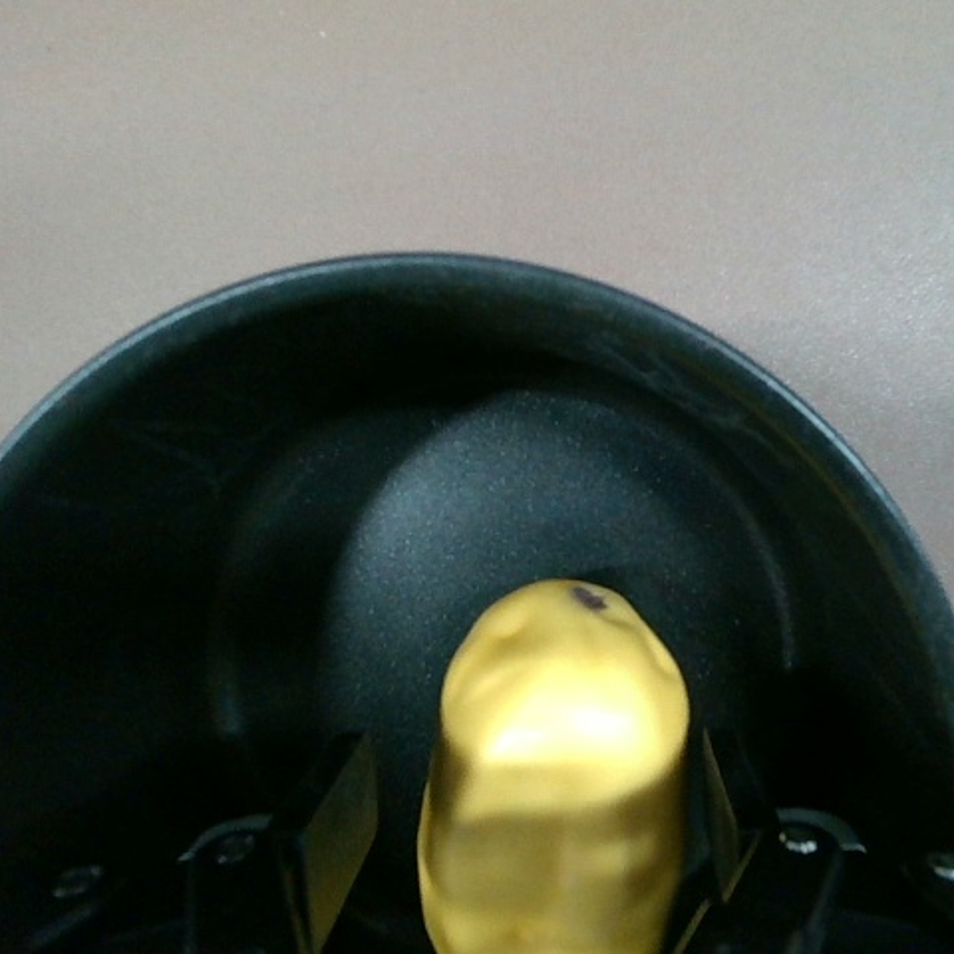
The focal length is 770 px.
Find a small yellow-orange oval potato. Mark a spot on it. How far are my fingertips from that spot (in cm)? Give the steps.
Where the fingertips would meet: pixel (538, 760), depth ~ 16.4 cm
Small yellow-orange oval potato: pixel (551, 768), depth ~ 13.9 cm
Forward = object depth - fingertip depth = 13.9 - 16.4 = -2.5 cm
Right of the fingertips ~ 0.4 cm
Down from the fingertips ~ -0.7 cm
Distance = sqrt(forward**2 + right**2 + down**2) = sqrt((-2.5)**2 + 0.4**2 + (-0.7)**2) = 2.6 cm
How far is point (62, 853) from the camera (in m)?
0.149
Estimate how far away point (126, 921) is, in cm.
10.2
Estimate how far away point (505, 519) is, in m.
0.200
